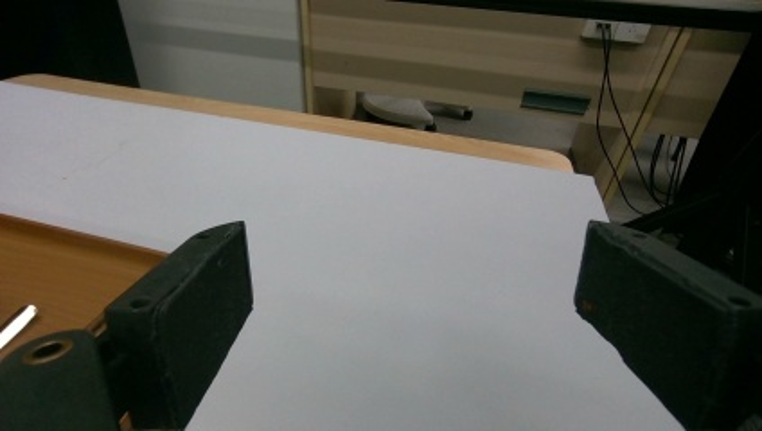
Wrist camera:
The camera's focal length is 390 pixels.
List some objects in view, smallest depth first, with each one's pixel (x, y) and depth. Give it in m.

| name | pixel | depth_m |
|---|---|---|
| white paper sheet | [396, 288] | 0.237 |
| white power outlet | [619, 31] | 1.102 |
| grey office chair | [394, 110] | 1.900 |

